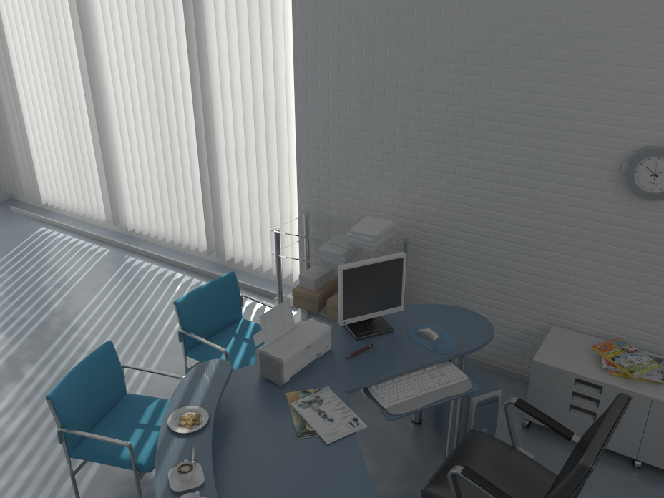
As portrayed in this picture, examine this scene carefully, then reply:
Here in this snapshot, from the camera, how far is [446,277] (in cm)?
421

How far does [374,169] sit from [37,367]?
2.65 m

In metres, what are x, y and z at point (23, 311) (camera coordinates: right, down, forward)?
(-2.43, 0.49, 4.96)

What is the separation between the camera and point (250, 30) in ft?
14.4

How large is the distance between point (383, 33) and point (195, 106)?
69.9 inches

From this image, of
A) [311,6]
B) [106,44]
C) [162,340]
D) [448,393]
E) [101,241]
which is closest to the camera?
[448,393]

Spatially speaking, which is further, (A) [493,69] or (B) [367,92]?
(B) [367,92]

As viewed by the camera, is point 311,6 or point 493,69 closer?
point 493,69

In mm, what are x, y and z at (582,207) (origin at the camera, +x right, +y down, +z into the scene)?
(1399, -229, 3558)

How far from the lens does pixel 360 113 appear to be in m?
4.10

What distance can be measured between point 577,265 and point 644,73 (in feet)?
3.64

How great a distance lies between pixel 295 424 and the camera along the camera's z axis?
2651 mm

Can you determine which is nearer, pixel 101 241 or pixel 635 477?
pixel 635 477

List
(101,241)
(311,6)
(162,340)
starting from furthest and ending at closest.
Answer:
(101,241) > (162,340) > (311,6)

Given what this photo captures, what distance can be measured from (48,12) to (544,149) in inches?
170

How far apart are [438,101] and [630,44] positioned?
1.06m

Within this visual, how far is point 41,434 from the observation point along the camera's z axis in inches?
146

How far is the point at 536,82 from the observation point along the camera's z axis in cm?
344

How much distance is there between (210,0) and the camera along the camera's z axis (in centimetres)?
454

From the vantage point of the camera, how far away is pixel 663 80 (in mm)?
3118

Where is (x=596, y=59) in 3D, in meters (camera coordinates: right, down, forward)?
(1.34, -0.96, 3.24)

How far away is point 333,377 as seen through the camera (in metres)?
2.95

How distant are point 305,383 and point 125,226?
373cm
